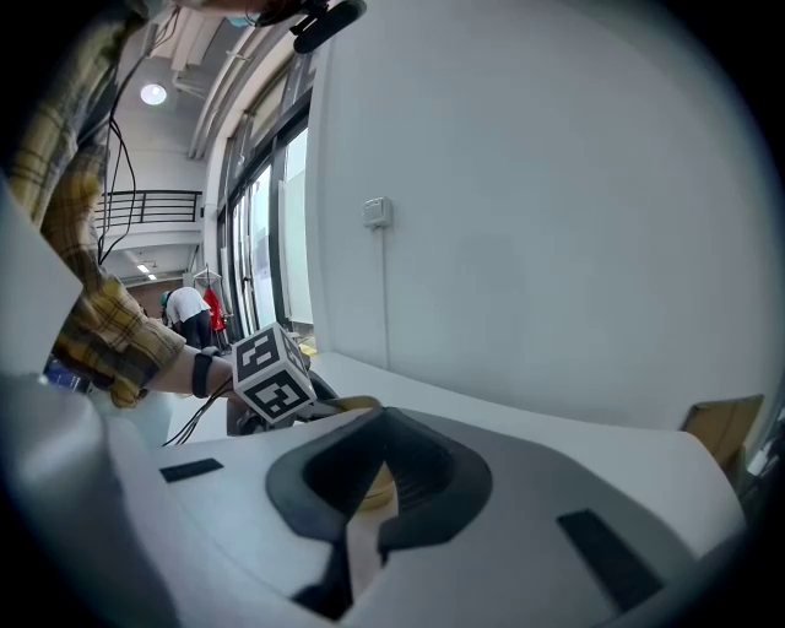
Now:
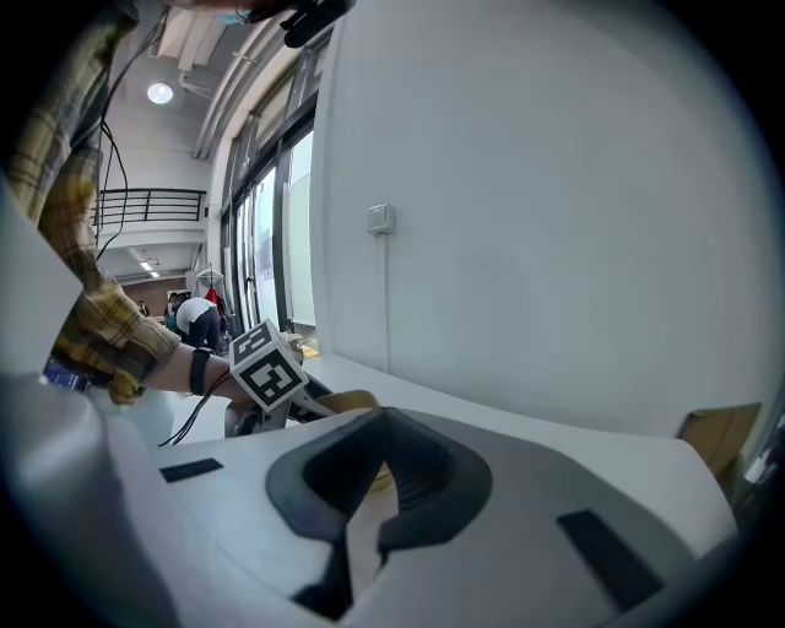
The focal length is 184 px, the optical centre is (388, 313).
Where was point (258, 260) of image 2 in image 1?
[254, 259]
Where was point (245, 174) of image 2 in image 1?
[241, 173]
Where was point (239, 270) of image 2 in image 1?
[236, 270]
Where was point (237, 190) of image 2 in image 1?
[232, 190]
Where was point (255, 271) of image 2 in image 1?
[252, 271]
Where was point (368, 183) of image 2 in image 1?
[364, 177]
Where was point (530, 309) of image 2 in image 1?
[531, 302]
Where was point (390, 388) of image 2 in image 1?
[390, 385]
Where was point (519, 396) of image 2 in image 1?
[521, 391]
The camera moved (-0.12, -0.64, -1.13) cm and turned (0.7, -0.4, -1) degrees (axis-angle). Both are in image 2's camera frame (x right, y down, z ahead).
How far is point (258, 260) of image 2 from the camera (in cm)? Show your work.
Match in image 1: (254, 259)
Lens distortion: too large to triangulate
Depth by eye ~ 180.5 cm
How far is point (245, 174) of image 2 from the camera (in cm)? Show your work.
Match in image 1: (241, 173)
Lens distortion: too large to triangulate
Depth by eye ~ 166.2 cm
